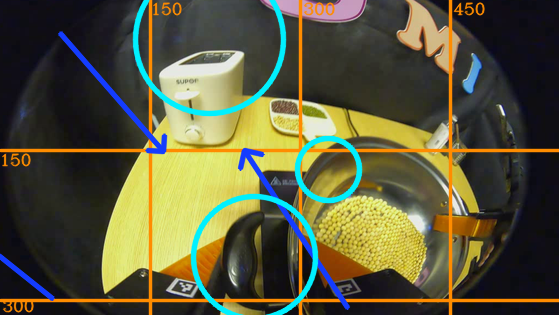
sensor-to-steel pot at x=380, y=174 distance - 219 mm
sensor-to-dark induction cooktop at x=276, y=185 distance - 228 mm
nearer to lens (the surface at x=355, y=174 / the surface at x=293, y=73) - The surface at x=355, y=174
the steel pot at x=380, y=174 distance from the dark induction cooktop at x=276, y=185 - 149 mm
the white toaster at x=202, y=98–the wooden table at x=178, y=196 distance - 168 mm
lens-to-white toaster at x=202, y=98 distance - 227 mm
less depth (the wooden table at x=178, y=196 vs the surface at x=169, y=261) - The surface at x=169, y=261
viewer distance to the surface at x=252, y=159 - 298 mm
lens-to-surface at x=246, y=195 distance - 244 mm
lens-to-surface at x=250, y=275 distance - 86 mm
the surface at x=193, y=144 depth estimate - 297 mm
